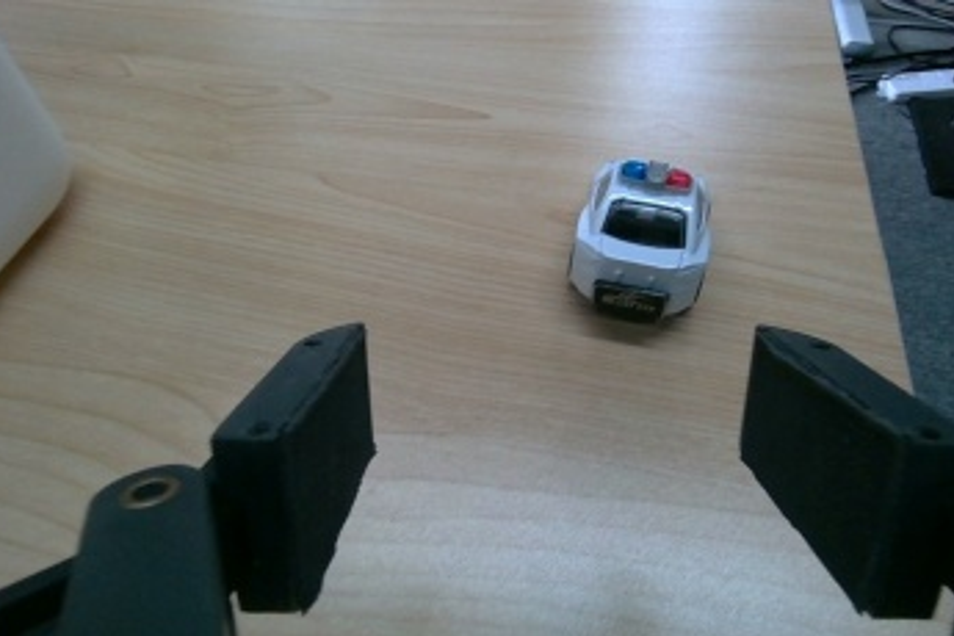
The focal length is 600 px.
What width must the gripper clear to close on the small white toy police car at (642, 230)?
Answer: Around 3.8 centimeters, I'd say.
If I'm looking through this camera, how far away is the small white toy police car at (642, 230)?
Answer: 17.6 centimeters, roughly.
